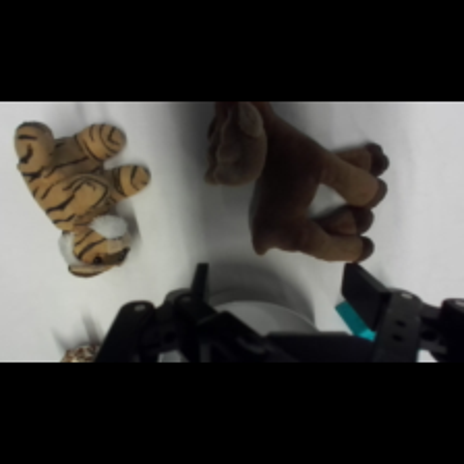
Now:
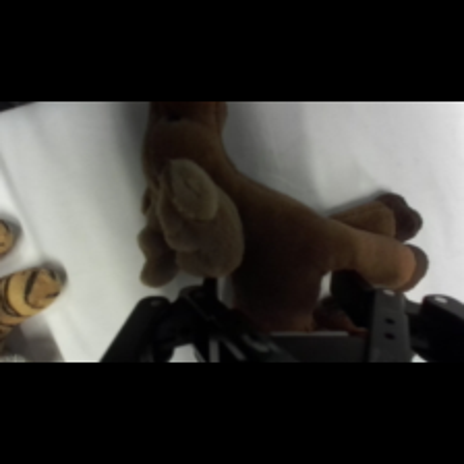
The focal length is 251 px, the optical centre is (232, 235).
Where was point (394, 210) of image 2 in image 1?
[372, 154]
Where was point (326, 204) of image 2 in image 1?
[328, 145]
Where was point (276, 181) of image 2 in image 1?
[297, 125]
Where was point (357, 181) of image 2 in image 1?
[352, 131]
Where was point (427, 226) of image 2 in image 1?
[395, 170]
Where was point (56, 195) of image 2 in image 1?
[151, 118]
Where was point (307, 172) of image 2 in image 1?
[318, 121]
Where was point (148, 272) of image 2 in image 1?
[209, 173]
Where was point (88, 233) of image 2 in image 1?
[168, 146]
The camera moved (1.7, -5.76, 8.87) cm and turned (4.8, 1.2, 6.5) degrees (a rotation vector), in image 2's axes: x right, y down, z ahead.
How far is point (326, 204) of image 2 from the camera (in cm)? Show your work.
In image 1: (328, 145)
Lens distortion: small
With the camera's turn undone = (328, 145) rotated by (-4.8, -1.2, -6.5) degrees = (310, 159)
Parallax in y = 159 - 204 = -45 px
Pixels from centre = 159 - 235 = -76 px
Depth = (focal length * move down - pixels from centre * move ahead) / parallax = (251 * (-5.76) - (-76) * 8.87) / (-45) = (-1445.76 - (-674.12)) / (-45) = -771.64 / (-45) = 17.1 cm
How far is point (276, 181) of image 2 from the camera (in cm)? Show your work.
In image 1: (297, 125)
Lens distortion: small
With the camera's turn undone = (297, 125) rotated by (-4.8, -1.2, -6.5) degrees = (278, 144)
Parallax in y = 144 - 181 = -37 px
Pixels from centre = 144 - 235 = -91 px
Depth = (focal length * move down - pixels from centre * move ahead) / parallax = (251 * (-5.76) - (-91) * 8.87) / (-37) = (-1445.76 - (-807.17)) / (-37) = -638.59 / (-37) = 17.3 cm
